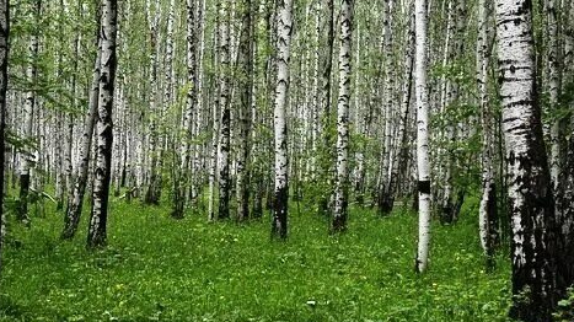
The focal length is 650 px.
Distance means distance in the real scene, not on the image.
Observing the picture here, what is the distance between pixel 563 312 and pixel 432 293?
118 inches

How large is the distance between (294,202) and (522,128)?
82.2ft

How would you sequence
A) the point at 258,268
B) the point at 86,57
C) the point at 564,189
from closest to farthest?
1. the point at 564,189
2. the point at 258,268
3. the point at 86,57

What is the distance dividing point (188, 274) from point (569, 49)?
16493 millimetres

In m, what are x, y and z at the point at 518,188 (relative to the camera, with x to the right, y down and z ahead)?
(2.52, 0.33, 7.48)

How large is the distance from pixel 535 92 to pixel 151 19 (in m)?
36.1

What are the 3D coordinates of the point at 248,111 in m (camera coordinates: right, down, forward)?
(-1.46, -1.79, 24.11)

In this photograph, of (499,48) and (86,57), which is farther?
(86,57)

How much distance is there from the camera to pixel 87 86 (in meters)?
30.1

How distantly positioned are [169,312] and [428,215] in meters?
5.67

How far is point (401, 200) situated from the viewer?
33.9 meters

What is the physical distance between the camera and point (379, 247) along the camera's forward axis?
51.4 ft

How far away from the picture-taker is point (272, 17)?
108 feet

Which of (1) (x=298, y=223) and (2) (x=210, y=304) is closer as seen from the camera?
(2) (x=210, y=304)

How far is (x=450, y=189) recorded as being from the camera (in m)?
24.0

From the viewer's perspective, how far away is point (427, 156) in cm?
1298

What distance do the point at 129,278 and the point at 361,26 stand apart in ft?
124

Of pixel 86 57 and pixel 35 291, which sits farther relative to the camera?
pixel 86 57

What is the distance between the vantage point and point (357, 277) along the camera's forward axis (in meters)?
11.9

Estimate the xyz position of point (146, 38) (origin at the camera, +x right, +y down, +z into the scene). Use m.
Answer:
(-8.39, -7.20, 38.66)

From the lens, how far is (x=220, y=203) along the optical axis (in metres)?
22.4

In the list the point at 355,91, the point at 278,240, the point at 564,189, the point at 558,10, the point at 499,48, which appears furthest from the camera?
the point at 355,91

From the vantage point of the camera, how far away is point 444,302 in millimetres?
9425
